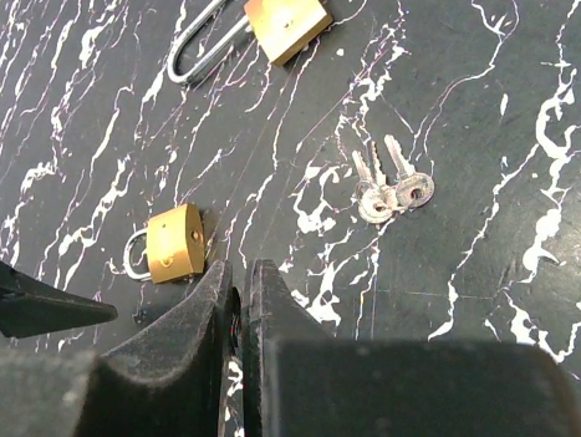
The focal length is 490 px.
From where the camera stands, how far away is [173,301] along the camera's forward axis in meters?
0.338

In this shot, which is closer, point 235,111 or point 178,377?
point 178,377

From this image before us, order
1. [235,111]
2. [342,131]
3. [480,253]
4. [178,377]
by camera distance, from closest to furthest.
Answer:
[178,377] < [480,253] < [342,131] < [235,111]

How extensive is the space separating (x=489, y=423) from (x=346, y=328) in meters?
0.236

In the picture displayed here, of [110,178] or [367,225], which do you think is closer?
[367,225]

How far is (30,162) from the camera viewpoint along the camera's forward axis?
48.6 centimetres

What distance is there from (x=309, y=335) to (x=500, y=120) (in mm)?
190

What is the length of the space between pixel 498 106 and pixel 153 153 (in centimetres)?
24.8

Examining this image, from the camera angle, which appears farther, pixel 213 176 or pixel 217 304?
pixel 213 176

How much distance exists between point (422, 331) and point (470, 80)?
4.98 inches

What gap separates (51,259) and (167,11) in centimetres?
24.1

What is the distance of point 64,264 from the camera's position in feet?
1.384

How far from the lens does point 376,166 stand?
0.876 feet

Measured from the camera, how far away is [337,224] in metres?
0.275

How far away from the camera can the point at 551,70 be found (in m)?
0.226

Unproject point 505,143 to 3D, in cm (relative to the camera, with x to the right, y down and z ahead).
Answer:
(10.1, -3.5, 23.3)

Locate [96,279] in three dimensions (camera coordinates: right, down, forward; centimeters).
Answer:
(-15.8, 5.0, 39.2)

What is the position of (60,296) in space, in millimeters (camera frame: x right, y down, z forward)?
(-155, 53, 321)

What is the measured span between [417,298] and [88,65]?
1.231 feet

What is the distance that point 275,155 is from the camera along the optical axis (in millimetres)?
309

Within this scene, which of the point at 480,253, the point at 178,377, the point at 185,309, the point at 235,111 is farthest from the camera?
the point at 235,111

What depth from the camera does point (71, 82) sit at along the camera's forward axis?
464mm

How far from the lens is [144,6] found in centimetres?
41.5
